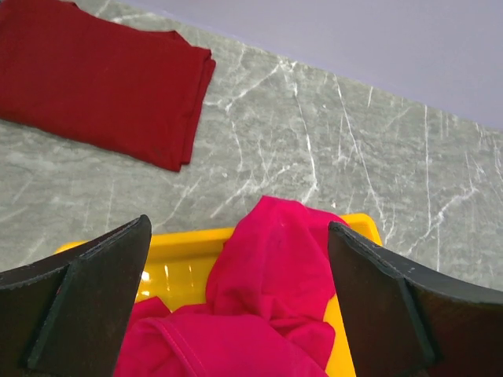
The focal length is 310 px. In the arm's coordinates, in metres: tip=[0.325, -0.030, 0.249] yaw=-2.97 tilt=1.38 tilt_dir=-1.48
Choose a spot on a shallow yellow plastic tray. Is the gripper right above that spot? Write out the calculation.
Shallow yellow plastic tray: pixel (181, 259)
Going straight down, the gripper lands at: (171, 295)
Offset right in the image ≈ 0.006 m
Offset up in the image ≈ 0.041 m
Image right, in the arm's axes = (cos(yaw), sin(yaw)) = (cos(-2.97), sin(-2.97)) = (-0.985, -0.171)
Image up, in the arm's axes = (-sin(yaw), cos(yaw)) = (0.171, -0.985)
Move = offset right · image right + offset up · image up = 0.006 · (-0.985, -0.171) + 0.041 · (0.171, -0.985) = (0.001, -0.041) m
Target = tip + move = (0.325, -0.030) + (0.001, -0.041) = (0.326, -0.071) m
Distance to move = √(0.001² + (-0.041)²) = 0.041 m
Lined up (within 0.02 m)? 0.041 ≥ 0.02, so no
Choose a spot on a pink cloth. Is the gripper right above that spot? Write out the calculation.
Pink cloth: pixel (259, 325)
Going straight down, the gripper lands at: (171, 295)
Offset right in the image ≈ 0.074 m
Offset up in the image ≈ -0.033 m
Image right, in the arm's axes = (cos(yaw), sin(yaw)) = (cos(-2.97), sin(-2.97)) = (-0.985, -0.171)
Image up, in the arm's axes = (-sin(yaw), cos(yaw)) = (0.171, -0.985)
Move = offset right · image right + offset up · image up = 0.074 · (-0.985, -0.171) + (-0.033) · (0.171, -0.985) = (-0.079, 0.020) m
Target = tip + move = (0.325, -0.030) + (-0.079, 0.020) = (0.246, -0.010) m
Distance to move = √((-0.079)² + 0.020²) = 0.081 m
Lined up (within 0.02 m)? 0.081 ≥ 0.02, so no
